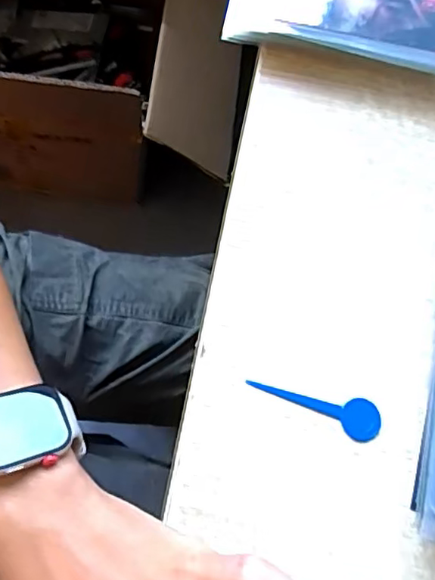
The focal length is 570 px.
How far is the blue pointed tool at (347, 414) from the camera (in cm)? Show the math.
Edges: (249, 380), (368, 443)
True size across the view ≈ 7.4 cm
Apparent size = √((368 - 249)² + (443 - 380)²) = 135 px
Distance = focal length × true size / apparent size = 570 × 7.4 / 135 = 31.2 cm
